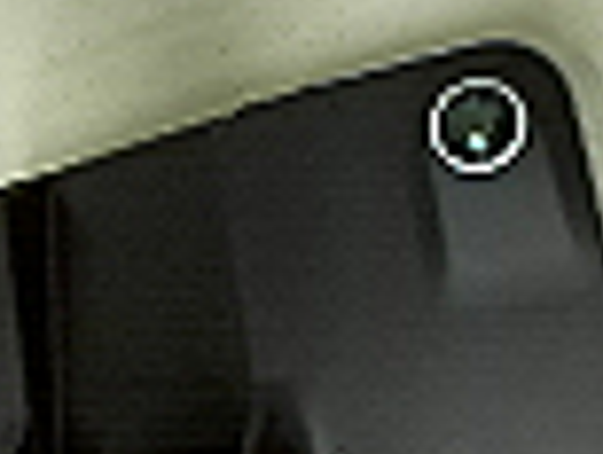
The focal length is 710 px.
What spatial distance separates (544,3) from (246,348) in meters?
0.434

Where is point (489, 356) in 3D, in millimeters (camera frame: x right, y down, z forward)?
(105, 72, 392)

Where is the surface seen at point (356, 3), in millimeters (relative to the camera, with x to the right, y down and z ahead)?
(56, -227, 720)

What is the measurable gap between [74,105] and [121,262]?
1.286 feet

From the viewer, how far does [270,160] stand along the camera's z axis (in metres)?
0.449

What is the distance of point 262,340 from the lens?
0.440 metres

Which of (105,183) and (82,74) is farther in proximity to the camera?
(82,74)

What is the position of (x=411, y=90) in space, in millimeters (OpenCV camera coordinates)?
(64, -80, 412)

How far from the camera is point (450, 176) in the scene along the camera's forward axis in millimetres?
402

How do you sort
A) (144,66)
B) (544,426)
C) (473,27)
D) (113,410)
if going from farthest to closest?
(144,66)
(473,27)
(113,410)
(544,426)

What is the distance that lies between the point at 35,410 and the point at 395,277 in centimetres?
29.4

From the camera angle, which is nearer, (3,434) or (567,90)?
(567,90)

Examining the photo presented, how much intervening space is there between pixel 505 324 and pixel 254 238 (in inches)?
6.35

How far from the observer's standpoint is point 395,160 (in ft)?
1.363

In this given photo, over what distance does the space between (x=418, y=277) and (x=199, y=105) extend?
0.456 meters

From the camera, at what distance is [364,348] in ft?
1.367

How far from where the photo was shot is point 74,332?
54.5cm

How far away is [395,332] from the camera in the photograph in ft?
1.349

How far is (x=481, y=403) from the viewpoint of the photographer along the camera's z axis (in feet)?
1.288

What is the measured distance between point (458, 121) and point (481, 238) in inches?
2.67

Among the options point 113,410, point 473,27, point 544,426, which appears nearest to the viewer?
point 544,426

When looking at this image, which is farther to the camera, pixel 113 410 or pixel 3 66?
pixel 3 66

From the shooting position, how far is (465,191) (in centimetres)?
39.8
